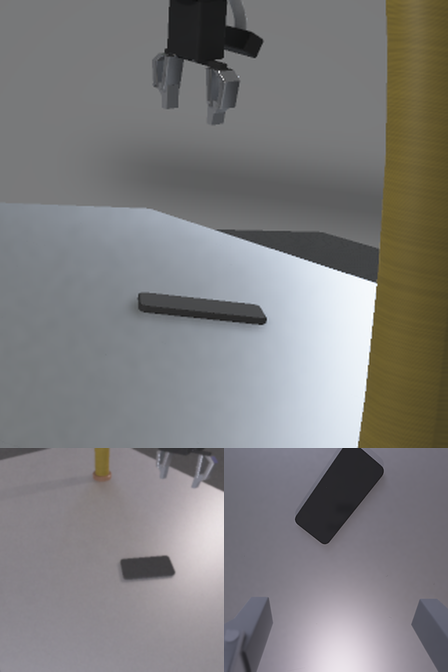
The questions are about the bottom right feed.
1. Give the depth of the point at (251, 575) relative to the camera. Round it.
13 inches.
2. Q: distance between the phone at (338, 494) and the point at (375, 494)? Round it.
2 inches.
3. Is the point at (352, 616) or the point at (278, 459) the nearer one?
The point at (278, 459).
